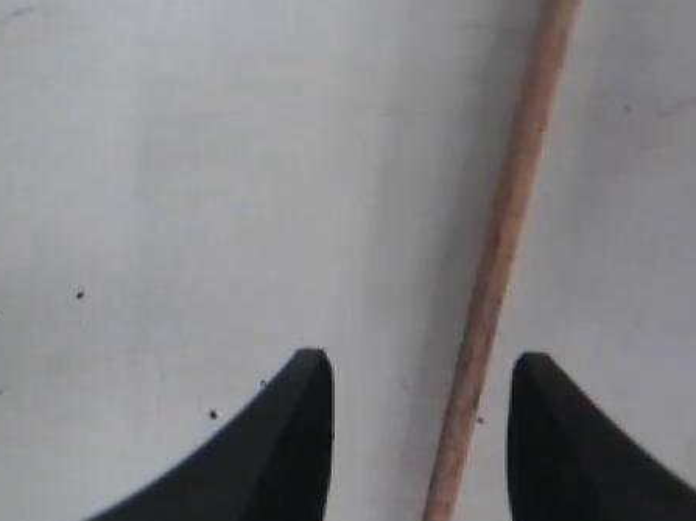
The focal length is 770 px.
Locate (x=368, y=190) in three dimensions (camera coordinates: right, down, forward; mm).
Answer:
(4, -13, 143)

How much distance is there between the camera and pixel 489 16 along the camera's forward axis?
0.425 ft

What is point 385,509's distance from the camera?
17.3cm

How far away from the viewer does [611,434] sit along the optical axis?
9.0 centimetres

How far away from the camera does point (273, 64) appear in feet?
0.44

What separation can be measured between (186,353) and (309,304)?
1.07 inches

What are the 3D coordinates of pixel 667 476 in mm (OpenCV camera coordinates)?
(34, 23, 81)

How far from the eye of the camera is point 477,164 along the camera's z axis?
0.460 ft

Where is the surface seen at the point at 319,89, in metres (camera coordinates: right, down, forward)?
(-0.005, -0.031, 0.136)

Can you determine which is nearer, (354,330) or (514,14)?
(514,14)

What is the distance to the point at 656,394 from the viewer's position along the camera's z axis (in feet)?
0.52

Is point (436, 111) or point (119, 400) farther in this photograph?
point (119, 400)

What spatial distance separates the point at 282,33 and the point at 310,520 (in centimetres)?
7.9

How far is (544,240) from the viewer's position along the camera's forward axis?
14.6 centimetres

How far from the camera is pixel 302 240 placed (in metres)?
0.15

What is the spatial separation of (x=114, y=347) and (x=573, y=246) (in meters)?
0.09

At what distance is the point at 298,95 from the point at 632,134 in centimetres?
6.1

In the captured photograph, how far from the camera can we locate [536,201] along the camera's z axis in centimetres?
14.3

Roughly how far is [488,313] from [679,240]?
0.04m

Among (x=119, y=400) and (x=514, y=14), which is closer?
(x=514, y=14)

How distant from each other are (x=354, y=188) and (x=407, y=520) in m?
0.08
